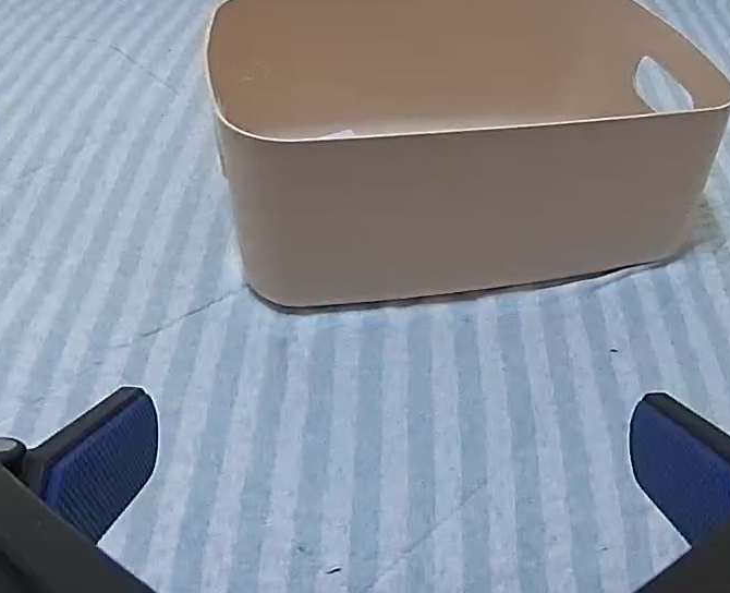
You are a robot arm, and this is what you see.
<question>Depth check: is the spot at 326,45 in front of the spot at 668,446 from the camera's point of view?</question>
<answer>nope</answer>
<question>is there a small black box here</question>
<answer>nope</answer>
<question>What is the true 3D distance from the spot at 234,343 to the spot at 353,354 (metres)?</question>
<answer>Between the spot at 234,343 and the spot at 353,354, the distance is 0.063 m.</answer>
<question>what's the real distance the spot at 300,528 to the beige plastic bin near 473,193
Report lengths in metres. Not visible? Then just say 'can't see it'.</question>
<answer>From the spot at 300,528 to the beige plastic bin near 473,193 it is 0.183 m.</answer>
